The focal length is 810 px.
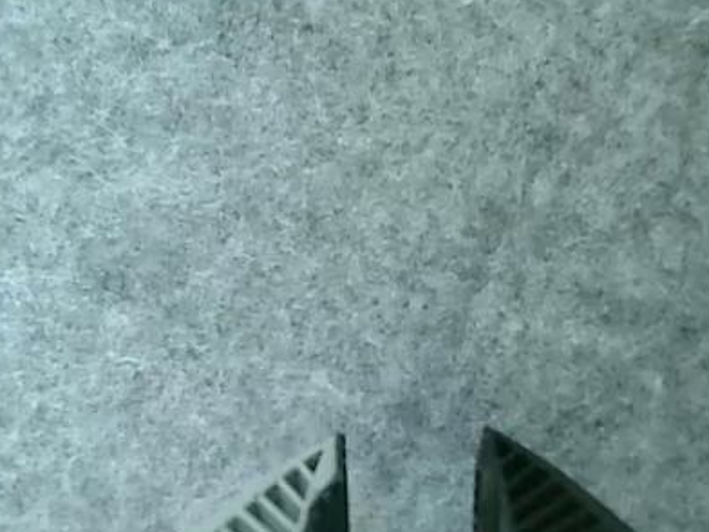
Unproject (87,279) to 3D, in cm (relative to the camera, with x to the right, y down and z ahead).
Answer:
(-5.1, 0.3, 16.3)

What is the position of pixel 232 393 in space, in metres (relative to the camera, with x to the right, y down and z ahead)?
(-0.023, 0.024, 0.157)

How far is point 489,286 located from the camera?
154 mm

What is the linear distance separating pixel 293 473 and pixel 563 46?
9.6cm

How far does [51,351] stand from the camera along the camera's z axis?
0.162 m

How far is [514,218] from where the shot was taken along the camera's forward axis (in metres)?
0.155

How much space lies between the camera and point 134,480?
0.156 meters

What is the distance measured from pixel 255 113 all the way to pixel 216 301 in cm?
3.7

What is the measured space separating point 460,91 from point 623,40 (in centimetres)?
3.2

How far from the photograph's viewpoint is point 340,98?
162mm

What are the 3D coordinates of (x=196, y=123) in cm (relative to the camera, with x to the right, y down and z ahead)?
(-3.1, -2.7, 16.4)

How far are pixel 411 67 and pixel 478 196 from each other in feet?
0.092

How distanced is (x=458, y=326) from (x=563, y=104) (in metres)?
0.047

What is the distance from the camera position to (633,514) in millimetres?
146

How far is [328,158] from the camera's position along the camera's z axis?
160mm

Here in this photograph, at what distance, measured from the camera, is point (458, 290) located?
0.155 m

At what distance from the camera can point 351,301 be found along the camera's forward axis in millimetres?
156

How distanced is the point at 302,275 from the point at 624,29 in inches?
3.04
